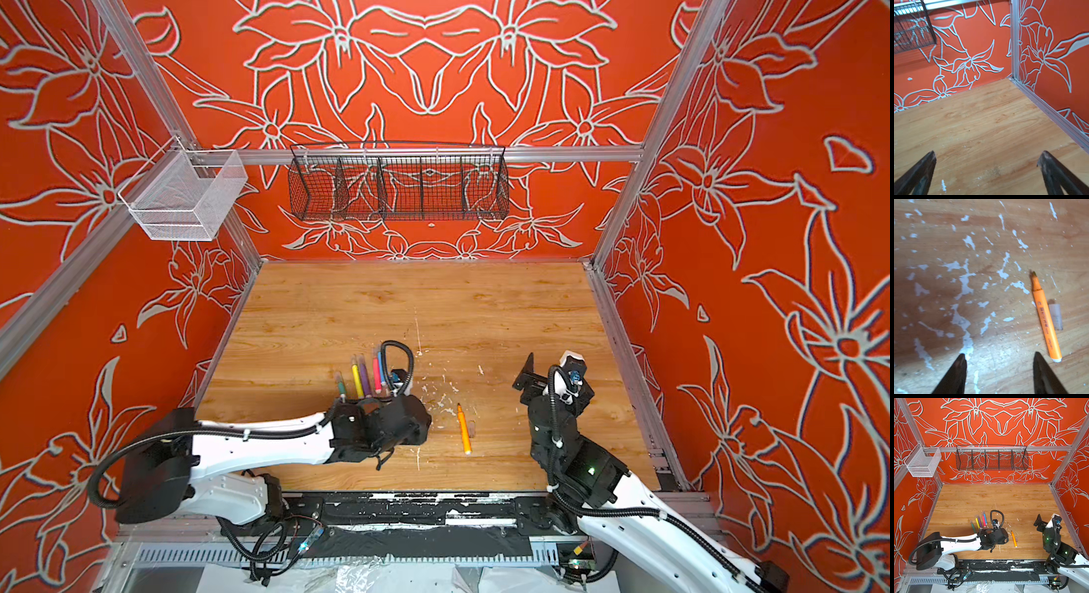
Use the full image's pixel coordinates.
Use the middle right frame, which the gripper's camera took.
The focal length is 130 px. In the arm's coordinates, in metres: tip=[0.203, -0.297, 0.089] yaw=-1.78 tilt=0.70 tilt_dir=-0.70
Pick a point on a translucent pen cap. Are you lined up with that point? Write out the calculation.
Translucent pen cap: pixel (1055, 316)
Where the gripper would land if lowered straight down: (972, 336)
Error right in the picture ≈ 0.120 m
Error up in the picture ≈ 0.018 m
Picture right, in the arm's axes = (cos(yaw), sin(yaw)) = (cos(-1.78), sin(-1.78)) = (-0.208, -0.978)
Picture up, in the arm's axes = (-sin(yaw), cos(yaw)) = (0.978, -0.208)
Move = error right × picture right + error up × picture up = 0.120 × (-0.208, -0.978) + 0.018 × (0.978, -0.208) = (-0.007, -0.121) m
Target = tip + move = (0.203, -0.297) + (-0.007, -0.121) = (0.196, -0.418) m
Length of the move = √((-0.007)² + (-0.121)²) = 0.121 m
Lined up (within 0.02 m)? 0.121 ≥ 0.02, so no
